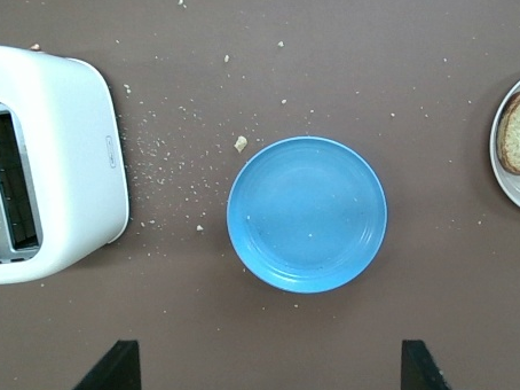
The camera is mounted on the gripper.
In image coordinates, the gripper lies on the following side of the blue plate located at (308, 213): left.
To place the blue plate located at (308, 213) at the white toaster, the robot would have to move it horizontally to the left in the image.
The way the blue plate located at (308, 213) must go, vertically in the frame, to land at the white toaster is up.
